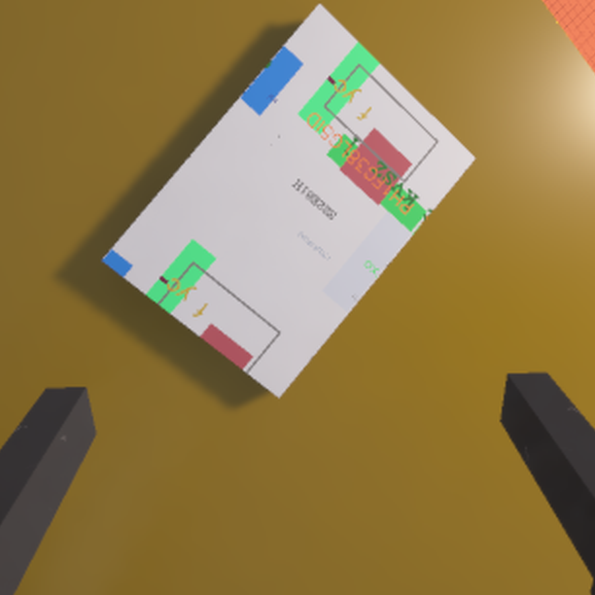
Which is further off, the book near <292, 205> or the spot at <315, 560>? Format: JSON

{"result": "spot at <315, 560>"}

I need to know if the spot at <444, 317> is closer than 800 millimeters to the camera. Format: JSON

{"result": true}

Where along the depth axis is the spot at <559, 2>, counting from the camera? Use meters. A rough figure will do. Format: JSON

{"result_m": 1.16}

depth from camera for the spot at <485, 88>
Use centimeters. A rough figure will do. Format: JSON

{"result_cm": 42}

